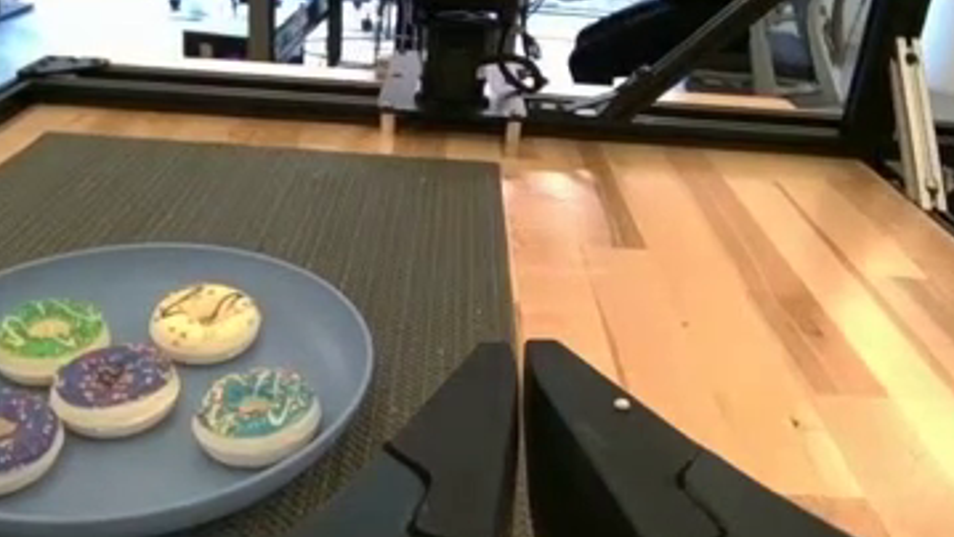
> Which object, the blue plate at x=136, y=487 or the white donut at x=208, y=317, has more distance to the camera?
white donut
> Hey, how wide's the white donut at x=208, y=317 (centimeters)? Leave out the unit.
4.9
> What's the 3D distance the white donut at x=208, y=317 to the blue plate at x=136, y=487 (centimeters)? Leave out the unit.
9.6
